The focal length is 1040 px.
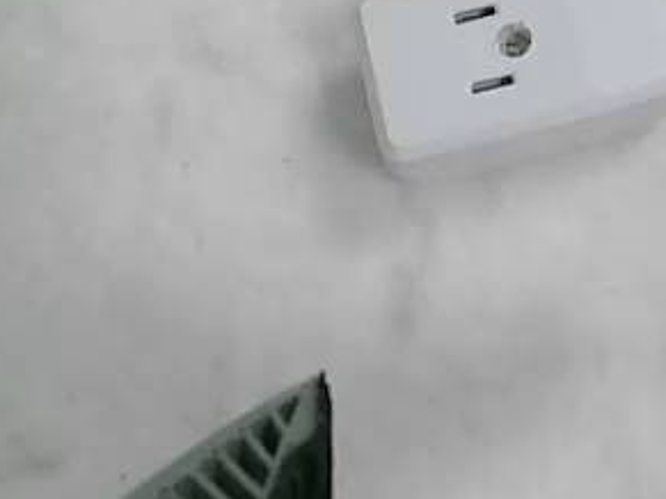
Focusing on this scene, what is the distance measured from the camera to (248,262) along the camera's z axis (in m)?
0.167

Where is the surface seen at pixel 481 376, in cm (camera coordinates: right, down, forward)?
(2.3, 1.9, 15.7)

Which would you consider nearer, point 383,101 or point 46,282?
point 383,101

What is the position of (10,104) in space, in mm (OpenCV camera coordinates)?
(-55, -25, 178)

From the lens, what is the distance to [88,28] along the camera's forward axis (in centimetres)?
17.7

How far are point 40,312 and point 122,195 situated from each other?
0.076ft

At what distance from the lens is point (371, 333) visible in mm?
161

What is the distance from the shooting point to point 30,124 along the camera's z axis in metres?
0.177

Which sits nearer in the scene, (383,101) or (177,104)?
(383,101)

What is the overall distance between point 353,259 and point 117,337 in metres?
0.040

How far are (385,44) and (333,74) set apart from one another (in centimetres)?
1.8

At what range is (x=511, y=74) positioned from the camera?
0.487ft

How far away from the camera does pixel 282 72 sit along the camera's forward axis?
0.169m

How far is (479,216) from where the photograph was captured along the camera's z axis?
16.0 centimetres

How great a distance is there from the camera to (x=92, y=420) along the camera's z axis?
0.168 metres

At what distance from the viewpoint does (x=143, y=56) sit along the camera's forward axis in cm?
17.4

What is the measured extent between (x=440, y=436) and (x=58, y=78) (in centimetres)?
8.7

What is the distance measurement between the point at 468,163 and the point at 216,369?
0.051 meters

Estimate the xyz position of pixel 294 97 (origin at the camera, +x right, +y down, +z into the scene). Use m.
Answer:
(-0.006, -0.025, 0.168)

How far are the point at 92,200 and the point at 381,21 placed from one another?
0.057 metres
